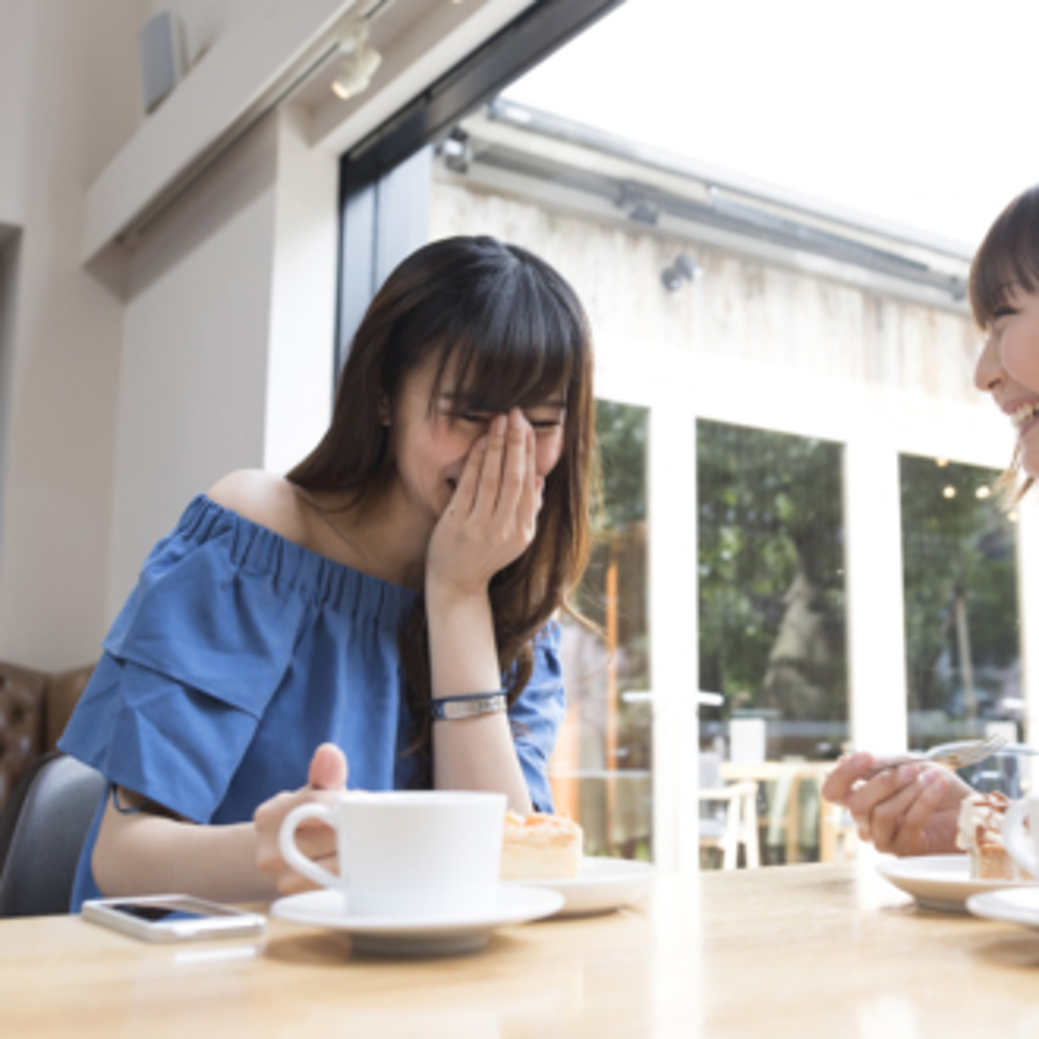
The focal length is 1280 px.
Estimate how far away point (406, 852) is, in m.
0.594
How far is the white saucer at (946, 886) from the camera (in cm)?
75.8
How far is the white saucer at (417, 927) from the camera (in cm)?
59.0
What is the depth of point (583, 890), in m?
0.729
